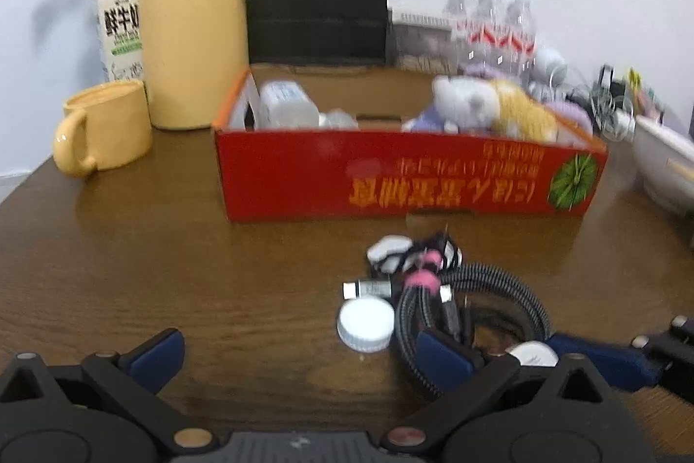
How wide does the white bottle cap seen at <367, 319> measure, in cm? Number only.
2.8
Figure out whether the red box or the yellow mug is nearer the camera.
red box
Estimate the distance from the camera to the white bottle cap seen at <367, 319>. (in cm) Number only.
17.5
